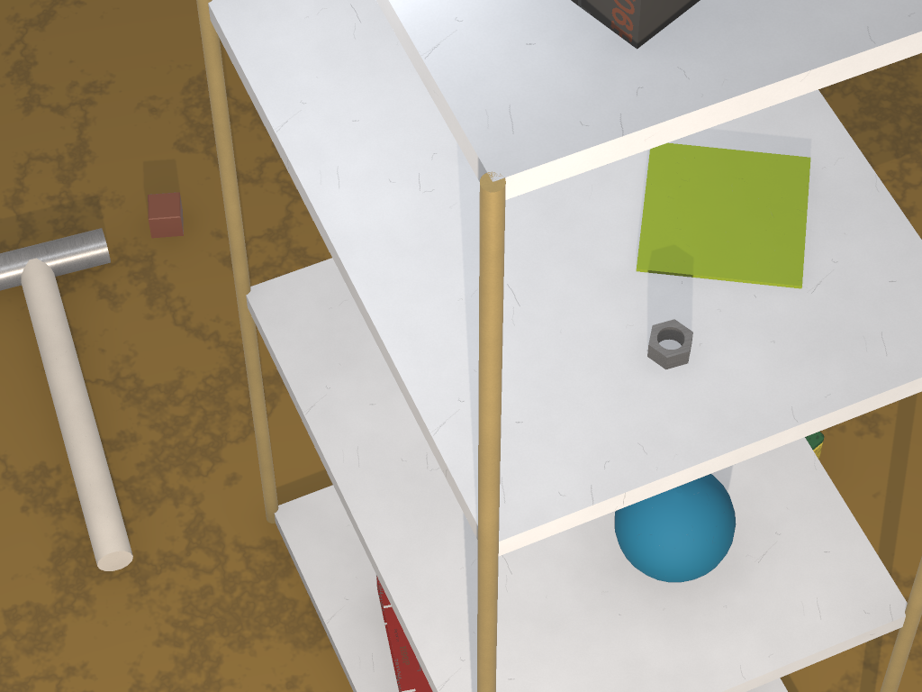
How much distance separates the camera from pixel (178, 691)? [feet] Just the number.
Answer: 5.3
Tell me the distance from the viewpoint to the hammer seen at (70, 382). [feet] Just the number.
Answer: 5.7
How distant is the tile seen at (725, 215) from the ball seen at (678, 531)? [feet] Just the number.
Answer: 0.7
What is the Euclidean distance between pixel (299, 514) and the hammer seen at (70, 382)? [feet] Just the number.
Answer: 0.6
